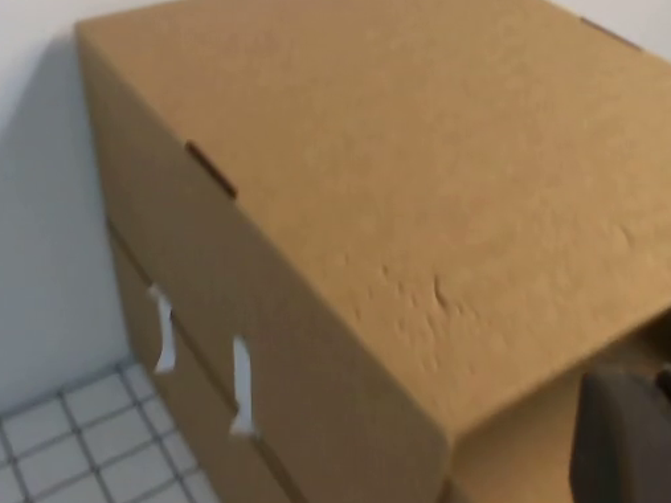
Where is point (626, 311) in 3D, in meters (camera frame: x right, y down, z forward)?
(0.105, 0.022, 0.291)

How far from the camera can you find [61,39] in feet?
1.554

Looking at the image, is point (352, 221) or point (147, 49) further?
point (147, 49)

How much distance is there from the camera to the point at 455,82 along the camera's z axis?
1.362 ft

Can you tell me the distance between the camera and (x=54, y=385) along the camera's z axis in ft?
2.126

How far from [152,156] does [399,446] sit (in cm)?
21.1

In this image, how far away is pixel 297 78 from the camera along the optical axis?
0.416 metres

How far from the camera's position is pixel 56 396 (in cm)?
64.6

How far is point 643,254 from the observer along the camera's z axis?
1.035 feet

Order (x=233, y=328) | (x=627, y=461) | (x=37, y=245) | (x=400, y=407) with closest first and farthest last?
(x=627, y=461)
(x=400, y=407)
(x=233, y=328)
(x=37, y=245)

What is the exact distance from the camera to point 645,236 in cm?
32.4

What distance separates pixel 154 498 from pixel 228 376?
184mm

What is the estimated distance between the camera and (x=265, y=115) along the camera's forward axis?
389 millimetres

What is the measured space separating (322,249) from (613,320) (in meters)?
0.111

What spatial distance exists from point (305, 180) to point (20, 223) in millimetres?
275

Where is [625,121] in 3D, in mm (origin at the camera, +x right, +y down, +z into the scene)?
(140, -63, 389)

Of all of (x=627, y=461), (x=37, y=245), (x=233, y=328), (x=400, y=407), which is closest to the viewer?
(x=627, y=461)

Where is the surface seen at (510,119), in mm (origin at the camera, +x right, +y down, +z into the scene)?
(84, -64, 388)

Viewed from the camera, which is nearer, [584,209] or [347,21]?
[584,209]

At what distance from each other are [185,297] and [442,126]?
0.180 metres

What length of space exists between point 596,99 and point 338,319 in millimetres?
195

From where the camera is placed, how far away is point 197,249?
407 mm
